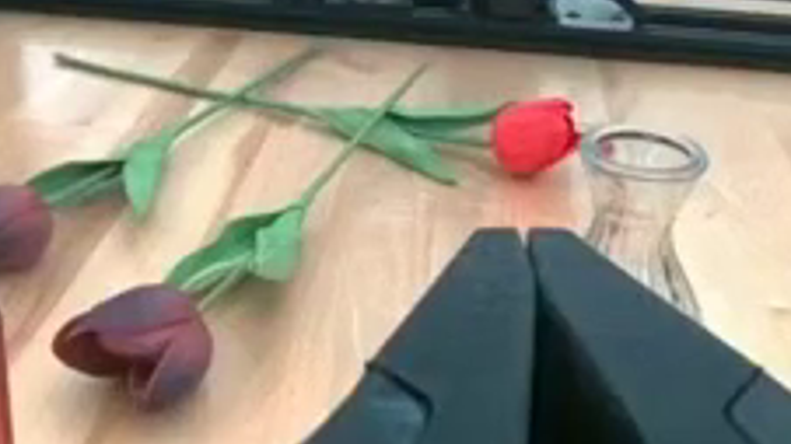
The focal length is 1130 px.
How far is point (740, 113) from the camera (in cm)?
67.1
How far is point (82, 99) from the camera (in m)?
0.635
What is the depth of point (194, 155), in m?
0.573
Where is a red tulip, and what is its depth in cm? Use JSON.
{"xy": [138, 340], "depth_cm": 37.3}
